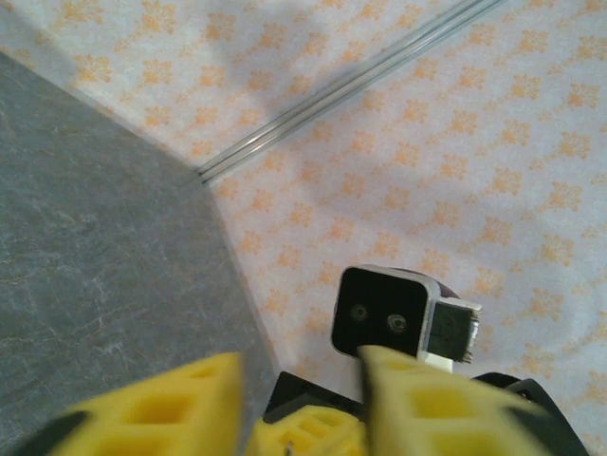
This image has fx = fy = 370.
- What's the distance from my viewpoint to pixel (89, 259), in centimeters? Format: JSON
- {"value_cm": 40.0}
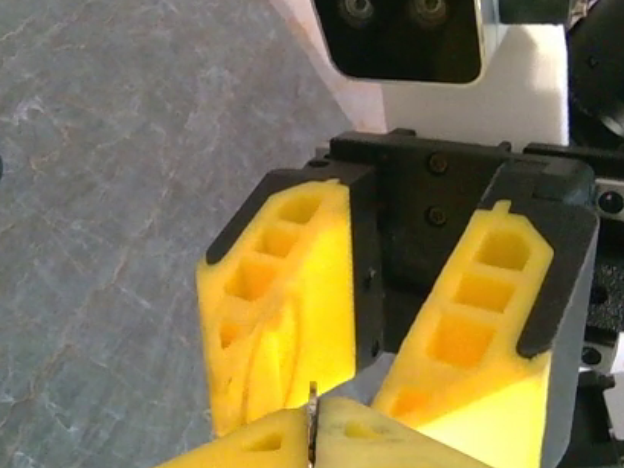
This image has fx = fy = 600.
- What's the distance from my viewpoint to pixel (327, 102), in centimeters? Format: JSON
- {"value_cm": 61.5}
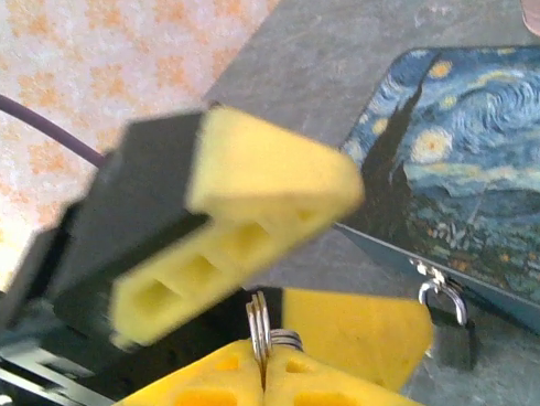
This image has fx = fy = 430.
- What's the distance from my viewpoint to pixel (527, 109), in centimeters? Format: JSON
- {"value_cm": 20.7}
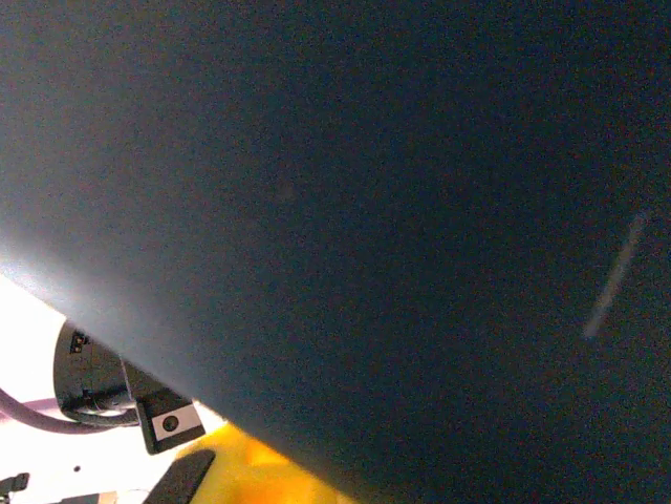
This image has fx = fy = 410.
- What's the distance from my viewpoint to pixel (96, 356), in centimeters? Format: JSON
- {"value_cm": 21.4}
